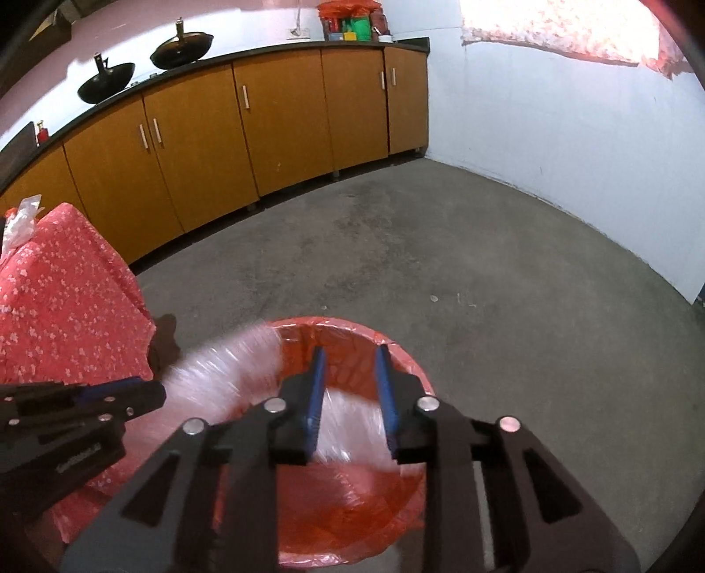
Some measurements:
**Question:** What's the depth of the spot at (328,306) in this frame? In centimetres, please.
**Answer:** 73.7 centimetres, roughly.

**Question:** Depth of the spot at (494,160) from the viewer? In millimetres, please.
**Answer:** About 1287 millimetres from the camera.

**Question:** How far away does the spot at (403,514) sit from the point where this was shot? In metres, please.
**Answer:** The camera is 0.164 metres from the spot at (403,514).

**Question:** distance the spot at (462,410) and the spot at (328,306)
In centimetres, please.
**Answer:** That's roughly 43.6 centimetres.

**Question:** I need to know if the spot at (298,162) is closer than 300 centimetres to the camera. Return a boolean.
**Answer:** True

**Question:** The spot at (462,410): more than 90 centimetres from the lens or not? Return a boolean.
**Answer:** False

